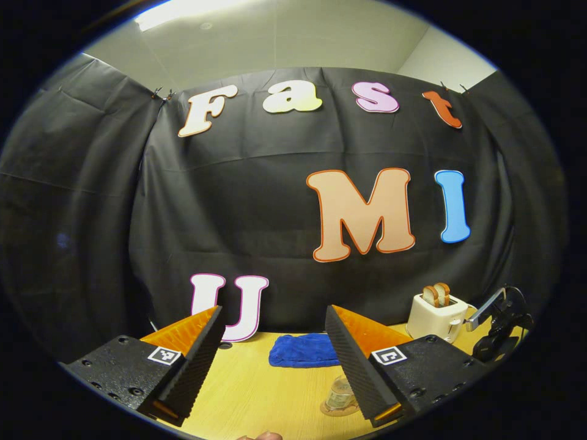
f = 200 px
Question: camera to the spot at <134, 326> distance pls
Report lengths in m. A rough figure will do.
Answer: 0.48 m.

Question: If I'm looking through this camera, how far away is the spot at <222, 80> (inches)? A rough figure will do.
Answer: 29 in.

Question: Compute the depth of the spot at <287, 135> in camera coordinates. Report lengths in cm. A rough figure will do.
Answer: 62 cm.

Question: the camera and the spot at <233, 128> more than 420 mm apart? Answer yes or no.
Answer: Yes.

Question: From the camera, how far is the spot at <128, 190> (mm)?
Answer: 560 mm.

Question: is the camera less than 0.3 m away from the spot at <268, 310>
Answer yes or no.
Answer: No.

